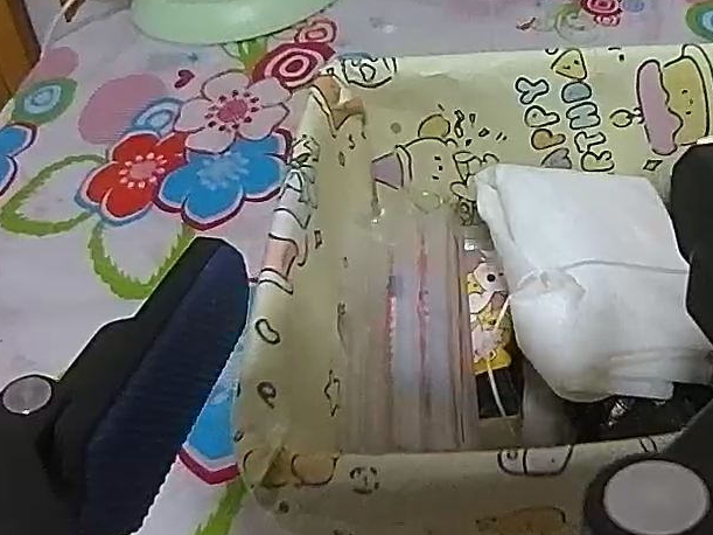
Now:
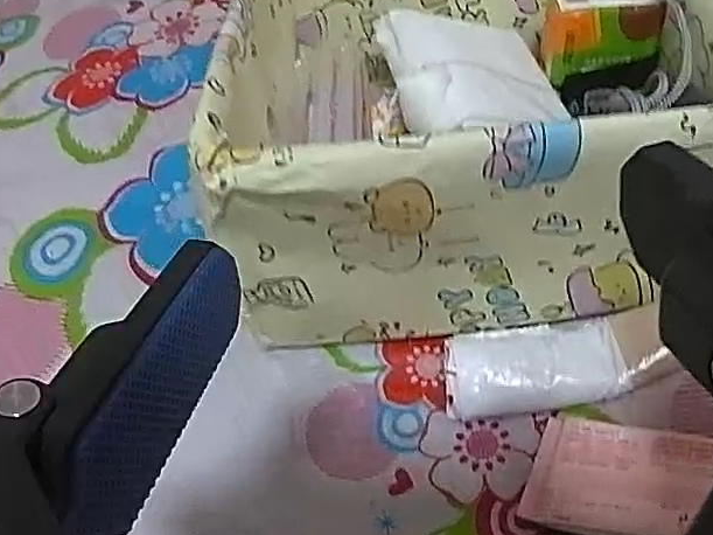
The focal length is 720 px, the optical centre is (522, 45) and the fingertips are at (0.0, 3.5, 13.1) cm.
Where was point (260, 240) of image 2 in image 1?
[335, 524]
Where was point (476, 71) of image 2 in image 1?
[610, 273]
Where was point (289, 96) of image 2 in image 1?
[366, 281]
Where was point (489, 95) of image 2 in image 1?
[629, 310]
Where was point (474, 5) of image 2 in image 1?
[597, 145]
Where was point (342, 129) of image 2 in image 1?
[434, 338]
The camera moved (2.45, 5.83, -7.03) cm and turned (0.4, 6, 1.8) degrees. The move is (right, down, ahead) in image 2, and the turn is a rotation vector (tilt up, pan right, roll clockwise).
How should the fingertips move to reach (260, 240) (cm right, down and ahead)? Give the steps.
Match in image 1: (335, 524)
Lens distortion: too large to triangulate
Depth by eye ~ 20.4 cm
Right of the camera ~ -8.0 cm
Down from the camera ~ 5.9 cm
From the fingertips = (right, down, depth) - fingertips = (-8.0, 5.9, 20.4) - (0.0, 3.5, 13.1) = (-8.0, 2.4, 7.3) cm
Would the fingertips close on that exact spot? no
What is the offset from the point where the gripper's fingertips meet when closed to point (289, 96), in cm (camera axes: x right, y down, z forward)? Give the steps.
Match in image 1: (366, 281)
Lens distortion: noticeable, but triangulation still works here
Corrected for the turn = (366, 281) rotated by (-0.4, -6, -1.8) degrees = (292, 300)
Parallax in y = 300 - 96 = 204 px
Pixels from centre = 300 - 45 = 255 px
Depth = (focal length * move down - pixels from centre * move ahead) / parallax = (720 * 5.83 - 255 * (-7.03)) / 204 = (4197.6 - (-1792.65)) / 204 = 5990.25 / 204 = 29.4 cm
Right of the camera ~ -9.9 cm
Down from the camera ~ 2.1 cm
From the fingertips = (right, down, depth) - fingertips = (-9.9, 2.1, 29.4) - (0.0, 3.5, 13.1) = (-9.9, -1.4, 16.3) cm
Would the fingertips close on that exact spot? no
